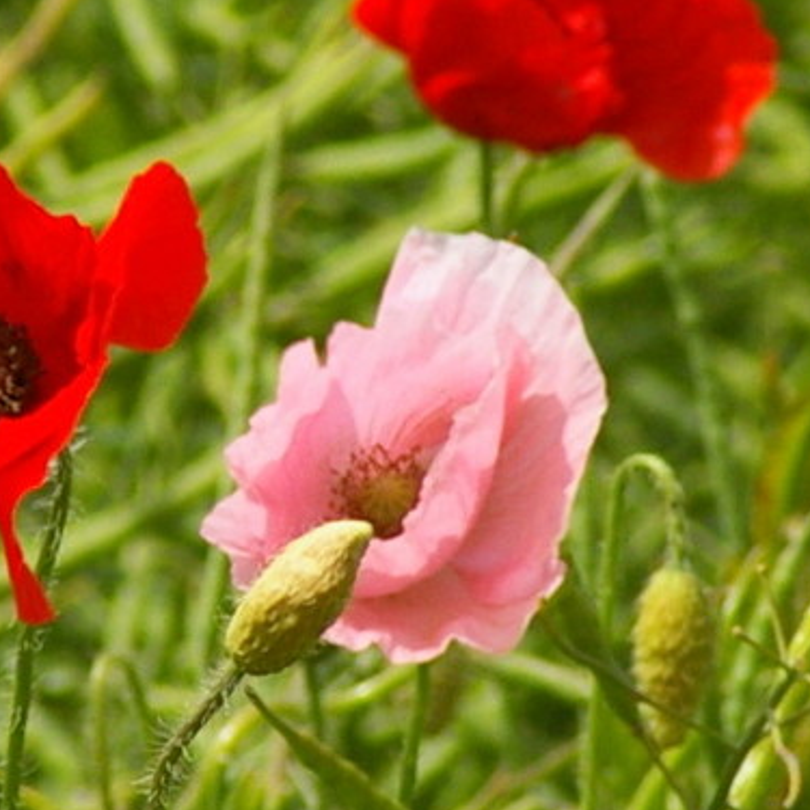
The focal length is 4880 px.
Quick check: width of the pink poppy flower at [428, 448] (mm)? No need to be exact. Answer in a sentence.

A gripper closing on the pink poppy flower at [428, 448] needs an opening of about 49 millimetres.

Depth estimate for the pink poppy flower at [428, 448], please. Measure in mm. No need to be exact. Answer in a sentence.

The pink poppy flower at [428, 448] is at a depth of 555 millimetres.

